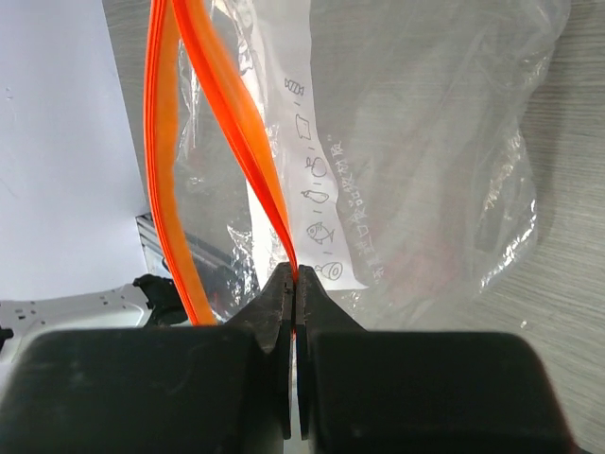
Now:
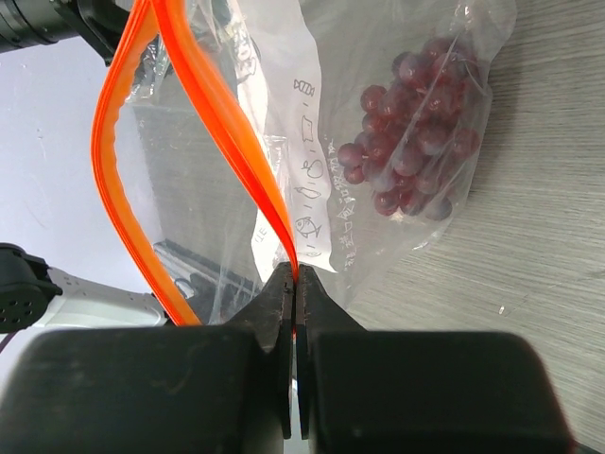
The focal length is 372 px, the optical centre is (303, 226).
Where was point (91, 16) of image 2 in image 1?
moved
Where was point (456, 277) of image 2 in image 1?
[479, 288]
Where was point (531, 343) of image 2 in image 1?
[550, 358]
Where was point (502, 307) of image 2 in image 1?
[524, 322]
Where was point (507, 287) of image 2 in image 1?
[532, 303]
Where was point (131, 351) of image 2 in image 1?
on the gripper
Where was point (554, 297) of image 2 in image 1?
[582, 318]
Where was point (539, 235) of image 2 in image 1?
[576, 259]
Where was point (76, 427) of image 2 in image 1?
on the gripper
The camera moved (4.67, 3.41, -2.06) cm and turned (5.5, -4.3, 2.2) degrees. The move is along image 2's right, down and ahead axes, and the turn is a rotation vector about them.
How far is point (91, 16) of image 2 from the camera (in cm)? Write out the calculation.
Same point in image 1: it moved, so can't triangulate
Depth ≈ 25.8 cm
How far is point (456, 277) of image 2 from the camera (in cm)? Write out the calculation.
Same point in image 1: (479, 288)
Lens distortion: small
Without the rotation = (479, 288) rotated by (-5.5, 4.3, -2.2) degrees = (522, 321)
Disparity in x = 522 − 456 = 66 px
Pixels from centre = 522 − 303 = 219 px
Depth = (focal length × move right − pixels from centre × move ahead) ÷ disparity = (372 × 4.67 − 219 × (-2.06)) ÷ 66 = (1737.24 − (-451.14)) ÷ 66 = 2188.38 ÷ 66 = 33.2 cm
